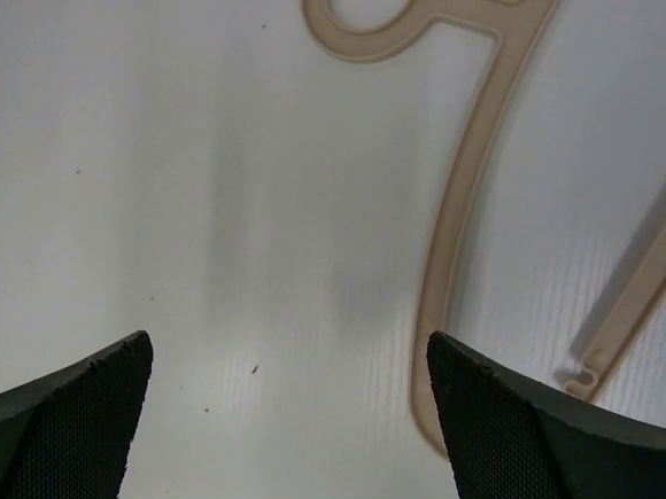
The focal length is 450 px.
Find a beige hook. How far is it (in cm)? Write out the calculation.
Position in the image: (644, 293)
Opposite edges: (613, 307), (644, 326)
Apparent size = sqrt((644 - 613)^2 + (326 - 307)^2) = 36 px
True size ≈ 1.6 cm
Distance from the camera = focal length * true size / apparent size = 450 * 1.6 / 36 = 20.0 cm
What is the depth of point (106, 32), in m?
0.309
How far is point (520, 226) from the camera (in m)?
0.222
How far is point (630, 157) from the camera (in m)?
0.204
